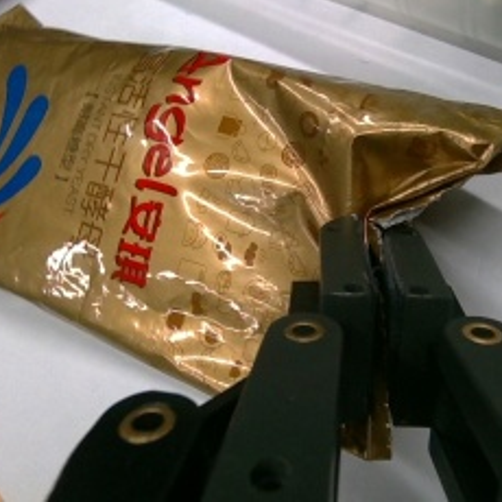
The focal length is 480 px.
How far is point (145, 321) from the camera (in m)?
0.100
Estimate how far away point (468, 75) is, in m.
0.147
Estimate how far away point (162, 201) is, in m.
0.101
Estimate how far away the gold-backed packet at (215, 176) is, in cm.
10.0
